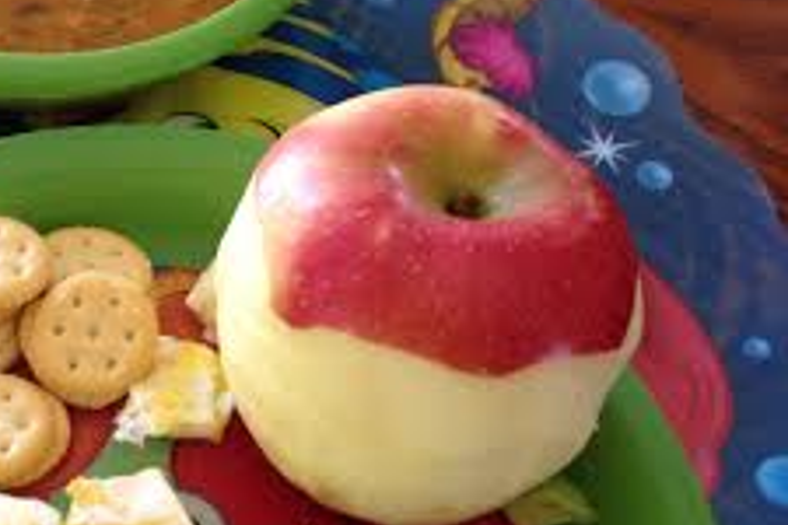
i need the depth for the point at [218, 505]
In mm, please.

About 531 millimetres

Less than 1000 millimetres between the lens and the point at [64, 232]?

Yes

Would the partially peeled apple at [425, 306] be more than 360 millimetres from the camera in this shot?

Yes

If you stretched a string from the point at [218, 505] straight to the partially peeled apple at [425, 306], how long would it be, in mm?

About 71 millimetres

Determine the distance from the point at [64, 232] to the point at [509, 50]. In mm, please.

About 131 millimetres

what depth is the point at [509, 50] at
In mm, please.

About 619 millimetres

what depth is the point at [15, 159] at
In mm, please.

About 551 millimetres

